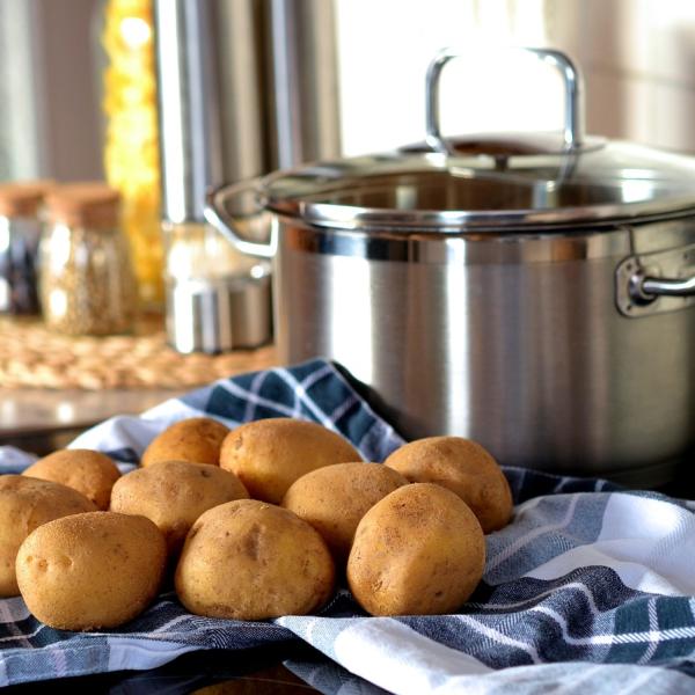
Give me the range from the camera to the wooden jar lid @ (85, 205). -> 148.1 cm
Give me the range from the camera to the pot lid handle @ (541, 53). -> 111.3 cm
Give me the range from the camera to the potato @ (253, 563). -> 91.0 cm
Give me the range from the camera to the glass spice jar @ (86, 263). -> 149.3 cm
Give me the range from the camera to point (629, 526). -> 98.9 cm
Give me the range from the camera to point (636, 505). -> 99.0 cm
